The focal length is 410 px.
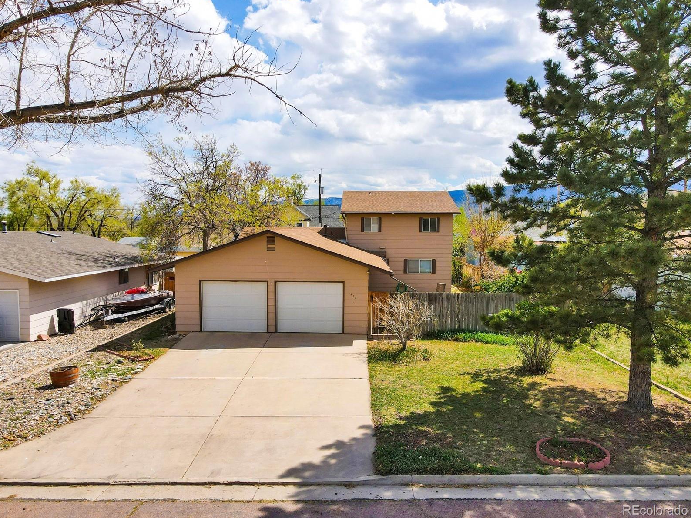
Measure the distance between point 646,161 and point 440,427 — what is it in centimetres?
646

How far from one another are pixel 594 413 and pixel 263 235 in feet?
35.7

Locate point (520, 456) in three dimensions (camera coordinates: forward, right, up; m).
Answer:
(6.41, 2.74, -3.09)

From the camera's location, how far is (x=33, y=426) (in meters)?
7.51

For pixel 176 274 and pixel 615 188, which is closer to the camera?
pixel 615 188

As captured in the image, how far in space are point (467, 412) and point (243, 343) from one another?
7.84m

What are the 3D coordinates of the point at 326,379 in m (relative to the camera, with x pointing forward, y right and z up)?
(10.16, -0.48, -3.00)

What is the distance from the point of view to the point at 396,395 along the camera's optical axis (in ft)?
29.8

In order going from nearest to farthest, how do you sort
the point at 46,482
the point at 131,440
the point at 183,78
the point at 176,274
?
1. the point at 183,78
2. the point at 46,482
3. the point at 131,440
4. the point at 176,274

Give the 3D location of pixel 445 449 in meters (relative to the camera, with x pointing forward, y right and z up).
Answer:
(6.59, 1.61, -3.07)

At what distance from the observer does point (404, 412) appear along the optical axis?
8147 mm

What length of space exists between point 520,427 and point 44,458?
802cm

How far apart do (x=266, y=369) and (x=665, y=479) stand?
8347 millimetres

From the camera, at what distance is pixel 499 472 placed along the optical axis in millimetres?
5914

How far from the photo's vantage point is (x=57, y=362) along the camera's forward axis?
11.5 metres

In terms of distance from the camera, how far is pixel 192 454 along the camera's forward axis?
6.64 m

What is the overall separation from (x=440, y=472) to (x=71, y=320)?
586 inches

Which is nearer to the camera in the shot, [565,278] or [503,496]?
[503,496]

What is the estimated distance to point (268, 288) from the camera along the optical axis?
1476cm

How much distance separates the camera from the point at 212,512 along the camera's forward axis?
5206 millimetres

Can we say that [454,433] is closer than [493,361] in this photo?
Yes

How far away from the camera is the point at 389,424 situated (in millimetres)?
7592

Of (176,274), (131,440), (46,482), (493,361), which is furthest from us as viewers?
(176,274)
